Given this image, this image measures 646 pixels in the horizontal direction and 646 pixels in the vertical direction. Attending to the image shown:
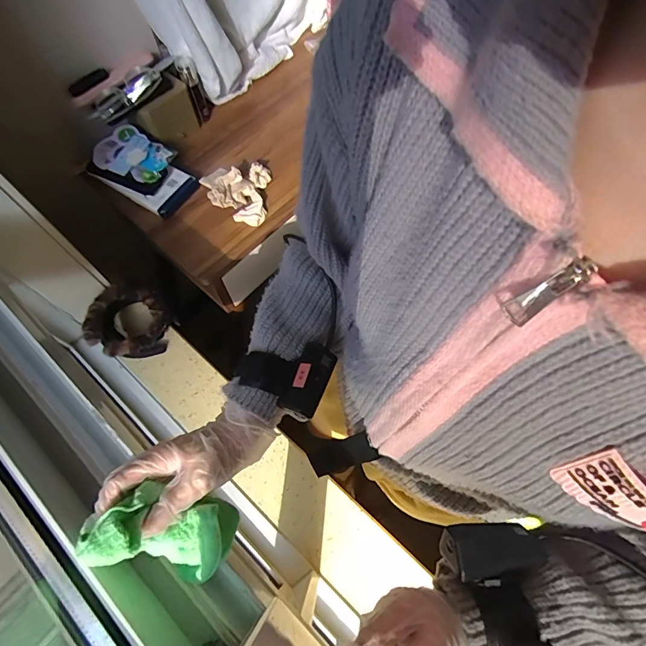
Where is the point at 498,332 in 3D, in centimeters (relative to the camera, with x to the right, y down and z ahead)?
(8.5, 0.5, 19.1)

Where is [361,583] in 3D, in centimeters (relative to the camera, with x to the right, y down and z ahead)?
(6.4, 43.6, 65.9)

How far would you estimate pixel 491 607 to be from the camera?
279 mm

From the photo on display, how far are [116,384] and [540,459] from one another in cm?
84.3

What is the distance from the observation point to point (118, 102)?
0.805m

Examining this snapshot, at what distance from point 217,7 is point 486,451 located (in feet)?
3.415

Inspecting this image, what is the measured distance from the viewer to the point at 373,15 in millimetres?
198

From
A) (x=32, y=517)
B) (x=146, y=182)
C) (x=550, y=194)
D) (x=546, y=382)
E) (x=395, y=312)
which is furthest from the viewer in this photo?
(x=146, y=182)

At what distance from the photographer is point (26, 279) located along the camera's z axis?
2.275 feet

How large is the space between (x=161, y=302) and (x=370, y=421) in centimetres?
69.5

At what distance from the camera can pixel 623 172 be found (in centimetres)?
14.4

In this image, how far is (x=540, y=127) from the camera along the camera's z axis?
0.452 ft

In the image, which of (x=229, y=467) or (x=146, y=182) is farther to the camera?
(x=146, y=182)

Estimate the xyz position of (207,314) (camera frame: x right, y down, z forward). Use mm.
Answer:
(-392, -28, 1341)

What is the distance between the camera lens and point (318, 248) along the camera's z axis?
1.122ft

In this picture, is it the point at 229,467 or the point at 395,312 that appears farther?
the point at 229,467

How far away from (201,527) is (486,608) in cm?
21.9

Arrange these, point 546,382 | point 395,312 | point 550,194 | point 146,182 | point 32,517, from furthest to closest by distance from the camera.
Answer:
point 146,182 → point 32,517 → point 395,312 → point 546,382 → point 550,194

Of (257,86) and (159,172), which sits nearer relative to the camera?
(159,172)

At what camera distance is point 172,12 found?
2.544 ft

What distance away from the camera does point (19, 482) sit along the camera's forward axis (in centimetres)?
34.1

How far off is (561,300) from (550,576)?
0.243 m

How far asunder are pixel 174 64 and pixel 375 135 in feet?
2.755
